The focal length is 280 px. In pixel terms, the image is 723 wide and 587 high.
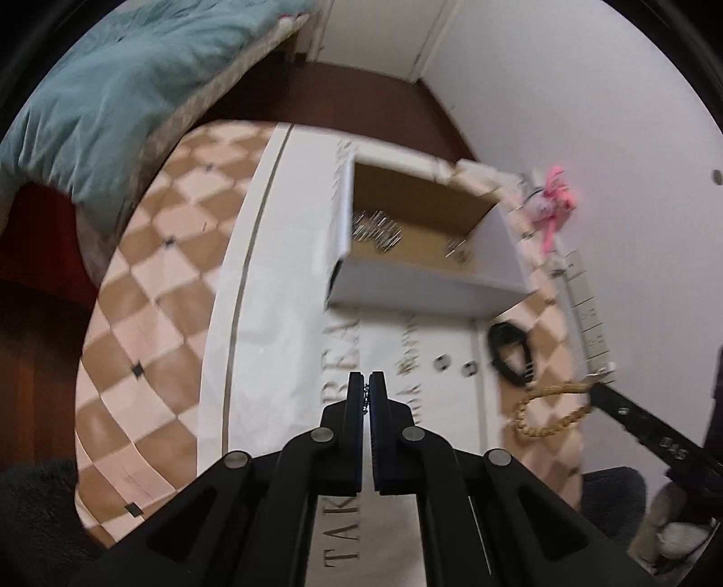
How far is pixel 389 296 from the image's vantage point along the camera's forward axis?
9.06 inches

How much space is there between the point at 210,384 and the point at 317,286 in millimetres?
124

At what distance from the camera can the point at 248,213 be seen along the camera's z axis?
0.255 m

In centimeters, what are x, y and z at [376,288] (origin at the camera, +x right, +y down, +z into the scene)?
(1.0, -1.5, 21.4)

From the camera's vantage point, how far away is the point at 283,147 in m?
0.313

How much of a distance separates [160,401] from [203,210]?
0.190 metres

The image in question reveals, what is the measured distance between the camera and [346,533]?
16.2cm

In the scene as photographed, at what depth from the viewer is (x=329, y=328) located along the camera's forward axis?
23.2 centimetres

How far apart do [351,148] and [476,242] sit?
21.6 centimetres

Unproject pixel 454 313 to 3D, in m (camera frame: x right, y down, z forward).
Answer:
(0.091, 0.006, 0.265)

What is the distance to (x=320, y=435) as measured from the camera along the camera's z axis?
0.075 metres

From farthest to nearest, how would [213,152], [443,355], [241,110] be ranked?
[241,110], [213,152], [443,355]

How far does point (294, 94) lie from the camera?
121.4cm

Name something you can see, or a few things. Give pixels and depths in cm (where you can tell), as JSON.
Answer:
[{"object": "thin silver chain", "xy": [366, 399]}, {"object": "black band", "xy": [509, 347]}, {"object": "white printed sheet", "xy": [288, 316], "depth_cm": 22.5}, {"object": "open cardboard box", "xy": [420, 289], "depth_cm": 21.7}]

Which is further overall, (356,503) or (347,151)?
(347,151)

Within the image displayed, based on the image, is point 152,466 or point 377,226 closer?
point 152,466

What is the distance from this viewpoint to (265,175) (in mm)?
283

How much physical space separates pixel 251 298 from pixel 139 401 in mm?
133
